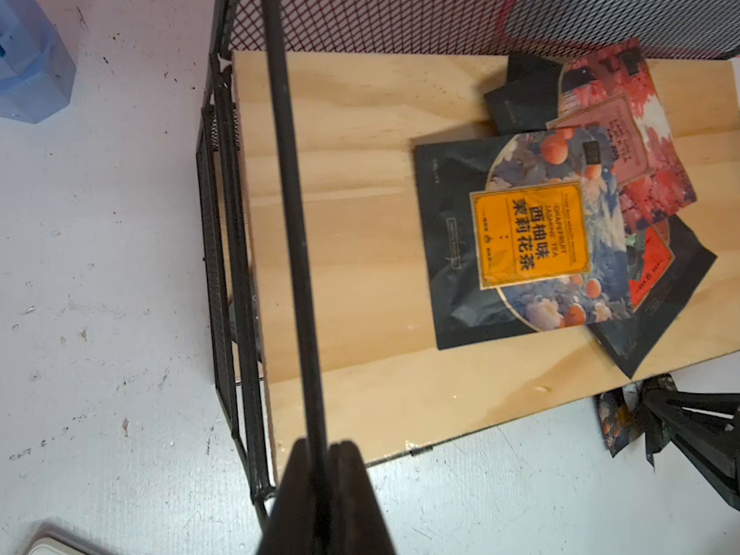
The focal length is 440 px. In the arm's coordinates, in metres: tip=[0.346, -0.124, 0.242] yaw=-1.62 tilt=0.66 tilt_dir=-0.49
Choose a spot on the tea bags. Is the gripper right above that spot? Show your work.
Tea bags: at (526, 239)
Where the gripper would land: (251, 381)
Gap right in the picture ≈ 0.115 m
Gap up in the picture ≈ 0.053 m
Picture right, in the arm's axes = (cos(yaw), sin(yaw)) = (cos(-1.62), sin(-1.62)) = (-0.049, -0.999)
Picture up, in the arm's axes = (-sin(yaw), cos(yaw)) = (0.999, -0.049)
Move = gap right × picture right + gap up × picture up = 0.115 × (-0.049, -0.999) + 0.053 × (0.999, -0.049) = (0.047, -0.117) m
New position = tip + move = (0.346, -0.124) + (0.047, -0.117) = (0.393, -0.241) m
Distance to move = √(0.047² + (-0.117)²) = 0.126 m
Lined up (within 0.02 m)? 0.126 ≥ 0.02, so no
